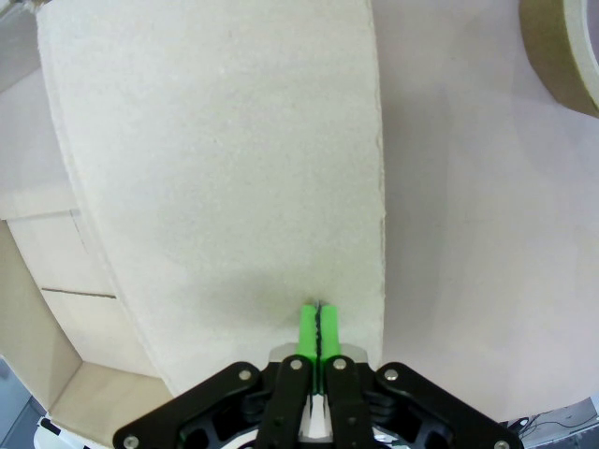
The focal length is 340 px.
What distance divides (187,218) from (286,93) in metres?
0.062

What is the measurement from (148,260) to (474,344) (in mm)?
251

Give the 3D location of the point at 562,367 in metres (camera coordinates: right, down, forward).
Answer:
(0.268, 0.131, 0.240)

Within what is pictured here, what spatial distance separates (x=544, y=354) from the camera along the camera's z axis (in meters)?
0.236

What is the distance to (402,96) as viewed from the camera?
0.172 metres

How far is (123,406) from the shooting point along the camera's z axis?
12.74 inches

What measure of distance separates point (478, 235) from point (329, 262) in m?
0.128

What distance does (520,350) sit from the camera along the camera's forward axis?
239 mm

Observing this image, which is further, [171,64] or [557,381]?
[557,381]

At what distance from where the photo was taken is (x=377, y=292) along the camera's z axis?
0.138 metres

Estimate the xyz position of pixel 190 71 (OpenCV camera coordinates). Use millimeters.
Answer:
(-34, -55, 104)

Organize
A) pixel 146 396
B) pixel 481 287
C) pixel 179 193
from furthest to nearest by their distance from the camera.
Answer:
1. pixel 146 396
2. pixel 481 287
3. pixel 179 193

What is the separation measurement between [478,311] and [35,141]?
39.7cm

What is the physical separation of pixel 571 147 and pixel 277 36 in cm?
19.2

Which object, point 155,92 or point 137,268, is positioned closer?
point 155,92

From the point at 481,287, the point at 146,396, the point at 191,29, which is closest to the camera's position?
the point at 191,29

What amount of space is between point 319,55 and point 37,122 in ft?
0.865

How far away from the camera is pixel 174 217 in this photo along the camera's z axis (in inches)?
5.20

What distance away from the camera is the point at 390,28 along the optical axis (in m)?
0.155

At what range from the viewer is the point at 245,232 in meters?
0.132

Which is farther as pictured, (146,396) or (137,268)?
(146,396)

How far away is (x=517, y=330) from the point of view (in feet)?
0.755

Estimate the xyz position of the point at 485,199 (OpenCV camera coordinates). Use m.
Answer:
(0.121, -0.022, 0.189)
